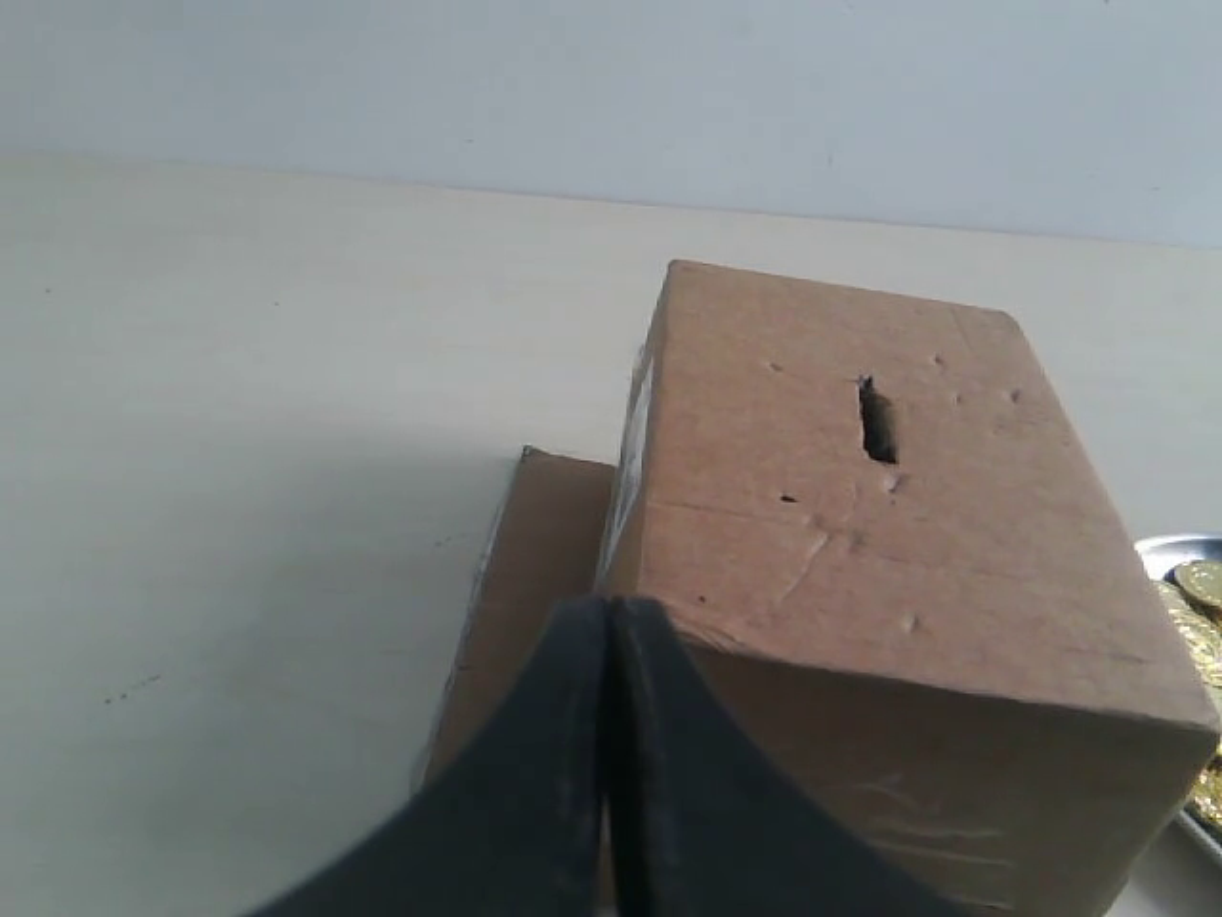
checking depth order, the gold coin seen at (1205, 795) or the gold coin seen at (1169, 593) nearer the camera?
The gold coin seen at (1205, 795).

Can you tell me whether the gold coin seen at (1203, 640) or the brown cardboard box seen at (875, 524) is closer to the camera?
The brown cardboard box.

